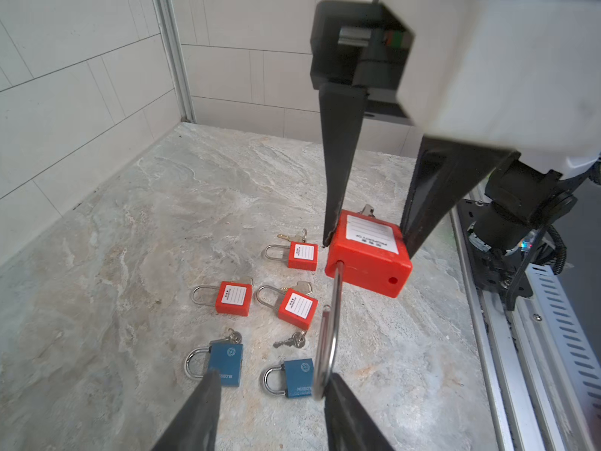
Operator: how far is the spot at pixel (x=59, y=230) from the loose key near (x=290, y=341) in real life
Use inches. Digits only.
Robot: 18.3
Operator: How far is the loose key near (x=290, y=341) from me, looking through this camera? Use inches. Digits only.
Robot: 12.9
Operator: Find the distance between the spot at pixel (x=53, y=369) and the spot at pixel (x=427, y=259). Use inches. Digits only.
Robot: 22.0
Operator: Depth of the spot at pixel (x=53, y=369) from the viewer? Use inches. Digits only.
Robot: 10.7
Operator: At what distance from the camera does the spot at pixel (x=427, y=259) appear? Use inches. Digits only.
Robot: 17.6
